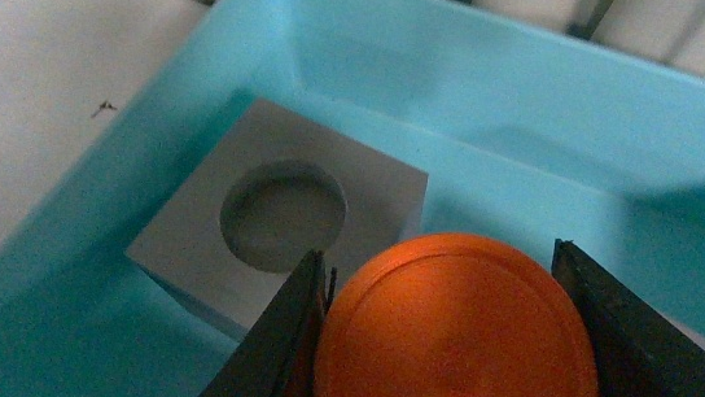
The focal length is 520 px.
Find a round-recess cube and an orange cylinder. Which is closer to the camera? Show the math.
Round-recess cube: pixel (279, 219), depth ≈ 21.6 cm
Orange cylinder: pixel (456, 350), depth ≈ 8.1 cm
Depths: 8.1 < 21.6
Answer: orange cylinder
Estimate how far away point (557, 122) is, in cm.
28.2
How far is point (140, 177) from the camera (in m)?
0.233
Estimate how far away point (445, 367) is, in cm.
8.1
